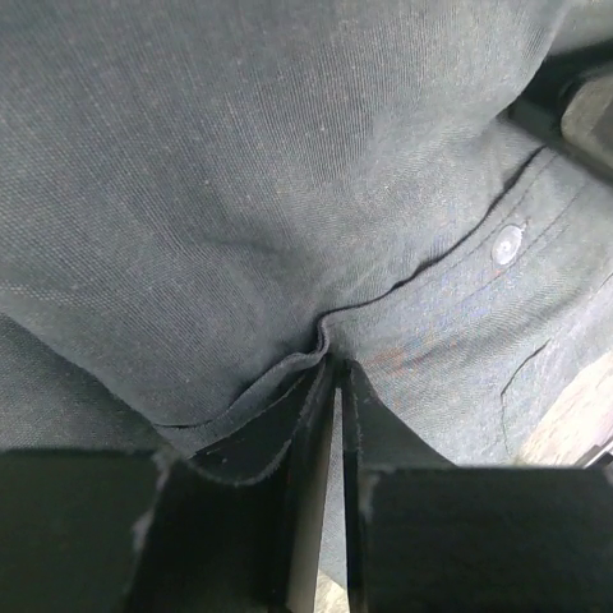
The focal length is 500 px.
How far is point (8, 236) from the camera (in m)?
0.070
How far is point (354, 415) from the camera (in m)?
0.098
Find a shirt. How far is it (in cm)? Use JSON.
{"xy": [268, 166], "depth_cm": 9.1}
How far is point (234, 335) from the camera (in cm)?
10.6
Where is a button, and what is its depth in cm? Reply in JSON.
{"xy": [507, 245], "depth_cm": 16.0}
